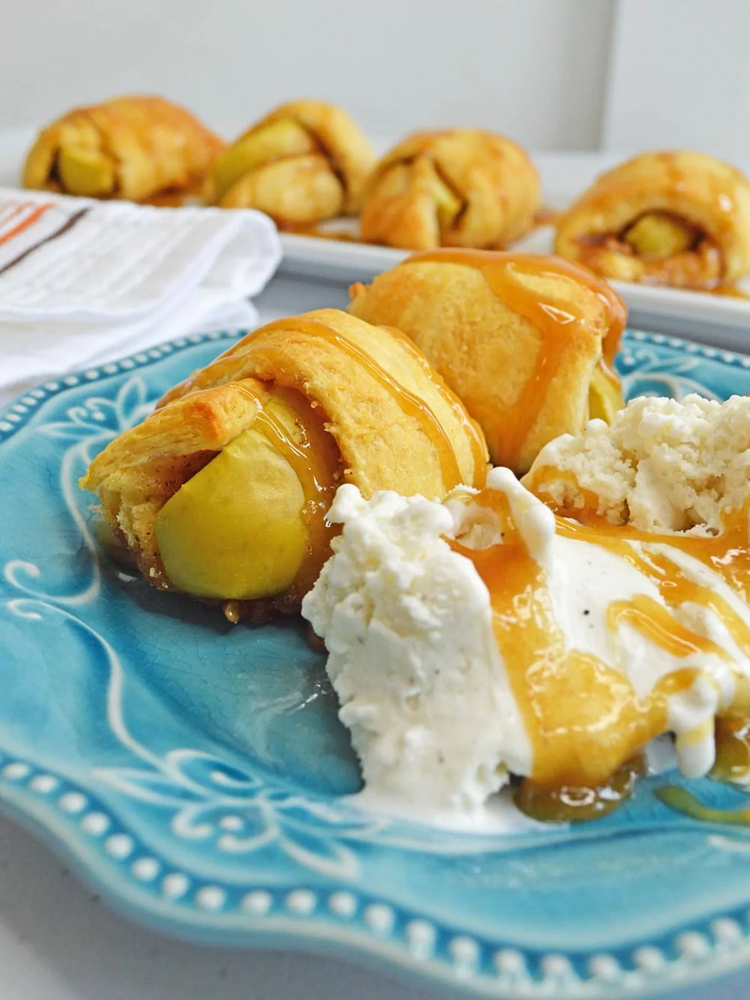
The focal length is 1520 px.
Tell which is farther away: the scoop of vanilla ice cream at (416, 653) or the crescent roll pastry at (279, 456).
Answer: crescent roll pastry
